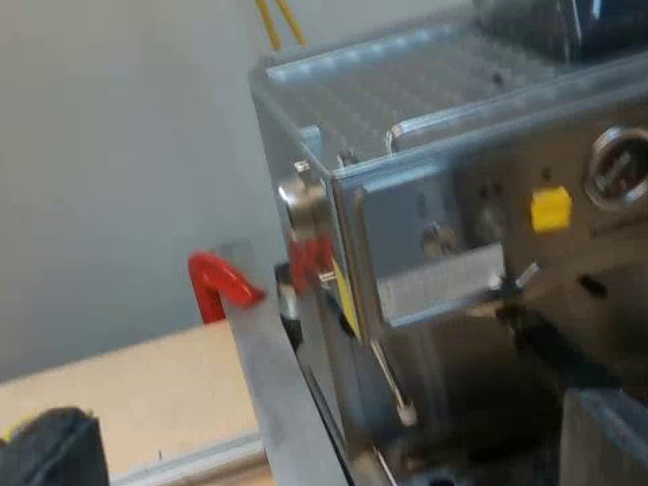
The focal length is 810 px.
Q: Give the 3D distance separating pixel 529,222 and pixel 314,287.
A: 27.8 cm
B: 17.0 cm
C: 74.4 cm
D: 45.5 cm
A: B
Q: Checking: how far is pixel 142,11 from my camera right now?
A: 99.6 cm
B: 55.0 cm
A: A
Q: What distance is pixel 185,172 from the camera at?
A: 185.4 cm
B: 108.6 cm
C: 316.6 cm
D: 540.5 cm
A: B
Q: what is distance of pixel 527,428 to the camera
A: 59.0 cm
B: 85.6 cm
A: A
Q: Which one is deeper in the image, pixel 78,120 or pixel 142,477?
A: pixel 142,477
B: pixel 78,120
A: B
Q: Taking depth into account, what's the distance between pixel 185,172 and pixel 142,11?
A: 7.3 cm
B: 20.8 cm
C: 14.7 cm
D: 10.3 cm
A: B
